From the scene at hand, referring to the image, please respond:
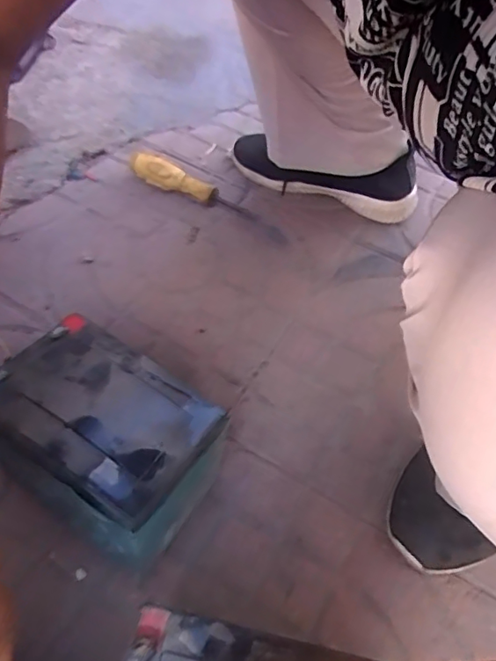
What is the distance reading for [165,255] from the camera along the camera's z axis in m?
0.618

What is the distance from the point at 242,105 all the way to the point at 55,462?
25.27 inches

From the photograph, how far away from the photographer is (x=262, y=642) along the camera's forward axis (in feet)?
1.004

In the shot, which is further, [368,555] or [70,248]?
[70,248]

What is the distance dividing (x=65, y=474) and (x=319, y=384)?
258 millimetres

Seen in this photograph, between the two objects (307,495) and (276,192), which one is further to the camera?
(276,192)

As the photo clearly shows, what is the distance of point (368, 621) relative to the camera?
0.398 m

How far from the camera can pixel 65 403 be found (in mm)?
373

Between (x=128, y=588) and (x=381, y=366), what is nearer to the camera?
(x=128, y=588)

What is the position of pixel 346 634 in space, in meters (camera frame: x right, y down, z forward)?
(0.071, 0.214, 0.392)

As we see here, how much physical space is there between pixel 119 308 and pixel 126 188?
20.1 centimetres

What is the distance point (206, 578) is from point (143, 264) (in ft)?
1.087

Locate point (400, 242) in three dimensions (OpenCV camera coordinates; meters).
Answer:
(0.194, -0.113, 0.659)

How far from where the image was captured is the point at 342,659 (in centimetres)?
29.3

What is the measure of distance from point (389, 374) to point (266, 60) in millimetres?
349

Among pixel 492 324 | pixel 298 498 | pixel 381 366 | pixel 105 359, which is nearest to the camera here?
pixel 492 324

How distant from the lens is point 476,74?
148 millimetres

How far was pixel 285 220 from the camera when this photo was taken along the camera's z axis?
65.9 cm

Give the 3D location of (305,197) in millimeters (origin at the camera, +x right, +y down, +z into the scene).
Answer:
(76, -176, 689)

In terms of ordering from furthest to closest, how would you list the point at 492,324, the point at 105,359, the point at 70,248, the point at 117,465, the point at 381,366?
the point at 70,248, the point at 381,366, the point at 105,359, the point at 117,465, the point at 492,324

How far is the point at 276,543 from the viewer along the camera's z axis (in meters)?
0.429

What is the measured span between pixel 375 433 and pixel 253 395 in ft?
0.389

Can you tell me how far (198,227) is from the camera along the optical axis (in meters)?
0.645
